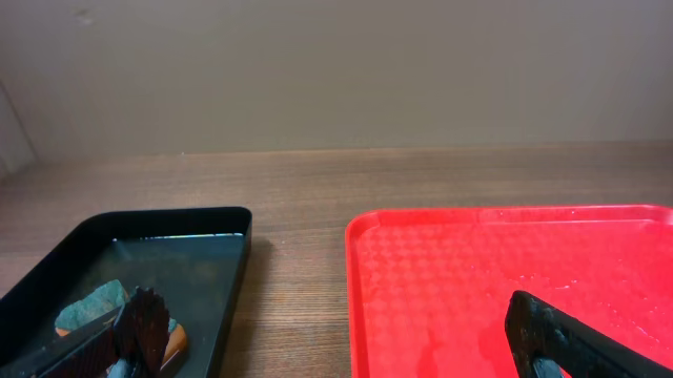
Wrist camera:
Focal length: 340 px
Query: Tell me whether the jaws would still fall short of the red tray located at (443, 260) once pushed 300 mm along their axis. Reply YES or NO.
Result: NO
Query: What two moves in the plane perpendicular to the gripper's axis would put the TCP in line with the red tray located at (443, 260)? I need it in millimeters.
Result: right by 111, down by 150
